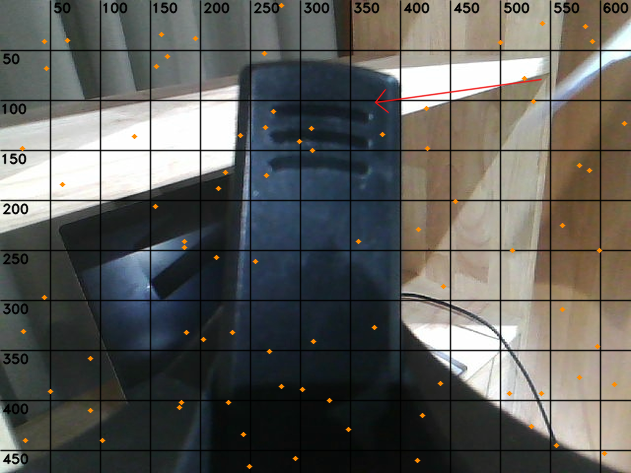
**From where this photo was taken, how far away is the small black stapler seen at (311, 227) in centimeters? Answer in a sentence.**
The small black stapler seen at (311, 227) is at a depth of 8.8 cm.

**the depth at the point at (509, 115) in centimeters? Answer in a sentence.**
The point at (509, 115) is at a depth of 57.9 cm.

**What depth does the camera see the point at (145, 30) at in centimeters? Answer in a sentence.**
The distance from the camera to the point at (145, 30) is 59.3 cm.

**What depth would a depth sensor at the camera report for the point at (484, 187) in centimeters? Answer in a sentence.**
The camera sees the point at (484, 187) at a depth of 63.7 cm.

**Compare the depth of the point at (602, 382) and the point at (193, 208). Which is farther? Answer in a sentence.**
Out of the point at (602, 382) and the point at (193, 208), the one further from the camera is the point at (602, 382).

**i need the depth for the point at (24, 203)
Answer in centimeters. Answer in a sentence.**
By my estimate, the point at (24, 203) is 22.1 cm from the camera.

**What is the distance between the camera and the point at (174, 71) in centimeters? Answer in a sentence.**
The camera depth at the point at (174, 71) is 63.2 cm.

